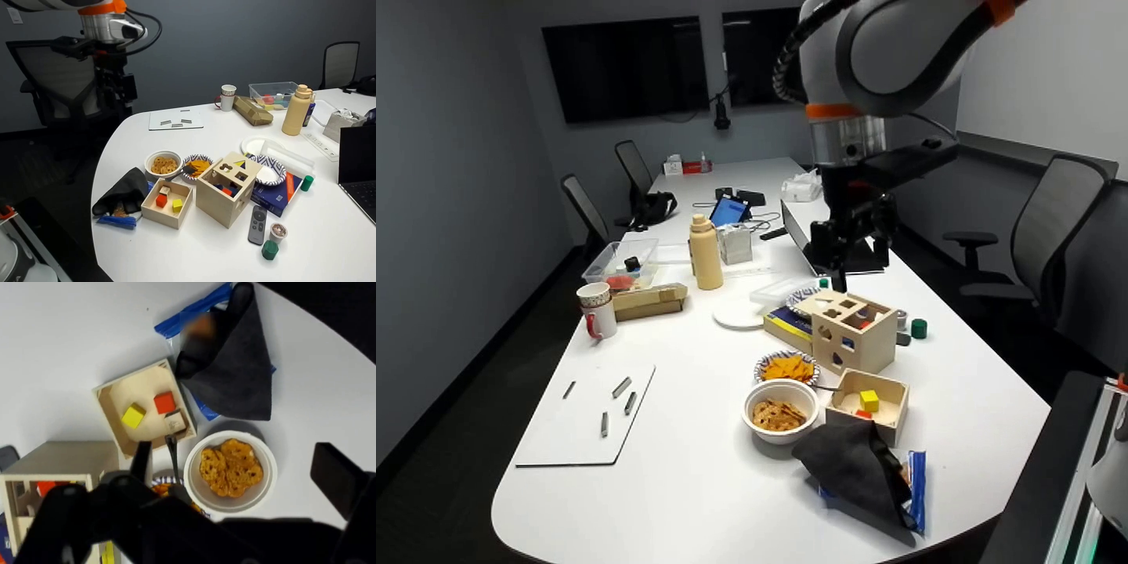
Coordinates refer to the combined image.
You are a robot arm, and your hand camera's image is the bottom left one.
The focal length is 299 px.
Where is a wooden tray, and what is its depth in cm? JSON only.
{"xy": [123, 393], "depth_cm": 53.5}
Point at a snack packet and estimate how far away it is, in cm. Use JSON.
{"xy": [193, 311], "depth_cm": 48.0}
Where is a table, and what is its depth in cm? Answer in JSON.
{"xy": [45, 352], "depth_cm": 52.9}
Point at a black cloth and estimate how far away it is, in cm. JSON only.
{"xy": [240, 377], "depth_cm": 43.2}
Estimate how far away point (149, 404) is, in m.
0.537
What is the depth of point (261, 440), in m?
0.540
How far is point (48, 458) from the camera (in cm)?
49.7
